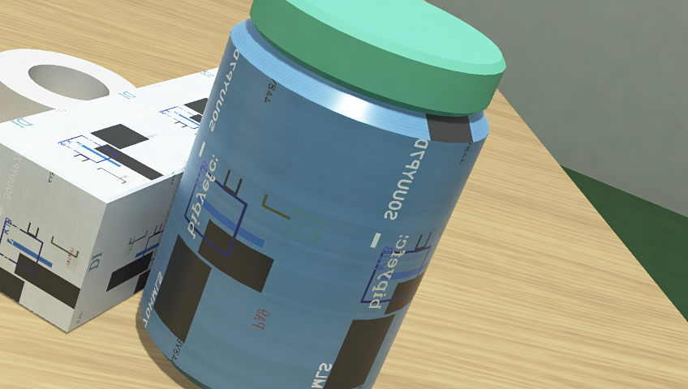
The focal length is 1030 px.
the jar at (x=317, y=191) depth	10.2 inches
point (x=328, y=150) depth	10.0 inches
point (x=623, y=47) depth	140.8 inches
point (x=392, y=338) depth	11.8 inches
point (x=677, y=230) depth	140.1 inches
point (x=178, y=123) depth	13.4 inches
